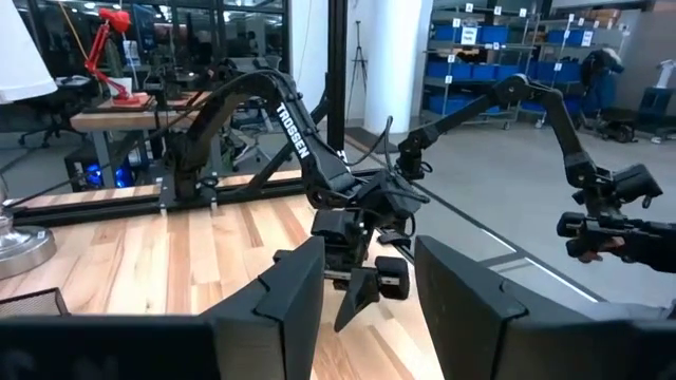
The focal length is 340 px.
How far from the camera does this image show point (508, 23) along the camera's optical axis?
4.421 m

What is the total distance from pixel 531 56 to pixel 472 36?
0.935 metres

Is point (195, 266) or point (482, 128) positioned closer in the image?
point (195, 266)

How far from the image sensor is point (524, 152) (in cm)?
406.8

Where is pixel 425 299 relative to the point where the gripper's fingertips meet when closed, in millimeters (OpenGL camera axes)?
(13, -10, 15)

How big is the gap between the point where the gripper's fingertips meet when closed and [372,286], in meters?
0.340

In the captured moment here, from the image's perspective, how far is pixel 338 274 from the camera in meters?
0.461

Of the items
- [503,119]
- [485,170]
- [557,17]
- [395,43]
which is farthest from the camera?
[503,119]

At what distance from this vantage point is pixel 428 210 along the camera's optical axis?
2606mm

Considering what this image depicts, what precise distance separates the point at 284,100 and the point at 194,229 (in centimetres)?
33.9

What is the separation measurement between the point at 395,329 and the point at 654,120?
5.571 metres

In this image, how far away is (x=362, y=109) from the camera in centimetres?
450.2

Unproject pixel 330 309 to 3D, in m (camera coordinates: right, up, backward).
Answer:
(-0.015, -0.168, -0.491)

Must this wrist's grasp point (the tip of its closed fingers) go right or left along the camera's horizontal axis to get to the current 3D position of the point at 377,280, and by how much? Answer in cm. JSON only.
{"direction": "right", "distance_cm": 3.8}

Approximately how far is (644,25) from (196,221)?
19.028ft

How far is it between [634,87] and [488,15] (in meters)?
2.118

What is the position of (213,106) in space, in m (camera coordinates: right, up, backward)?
(-0.228, 0.158, -0.616)

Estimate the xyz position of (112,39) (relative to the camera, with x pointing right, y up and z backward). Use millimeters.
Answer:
(-1461, 987, -2169)

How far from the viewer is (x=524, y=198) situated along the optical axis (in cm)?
283.4

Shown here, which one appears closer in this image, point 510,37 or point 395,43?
point 395,43

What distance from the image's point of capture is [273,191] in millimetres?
843

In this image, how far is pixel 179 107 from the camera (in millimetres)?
1822

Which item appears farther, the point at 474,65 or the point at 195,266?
the point at 474,65

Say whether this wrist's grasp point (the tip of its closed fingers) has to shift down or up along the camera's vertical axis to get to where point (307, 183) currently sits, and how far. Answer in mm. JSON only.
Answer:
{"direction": "up", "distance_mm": 35}

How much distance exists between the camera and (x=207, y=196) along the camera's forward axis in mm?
773

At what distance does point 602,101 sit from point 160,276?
5.601 meters

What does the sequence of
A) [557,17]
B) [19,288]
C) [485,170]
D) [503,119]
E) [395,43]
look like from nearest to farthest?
[19,288], [485,170], [395,43], [557,17], [503,119]
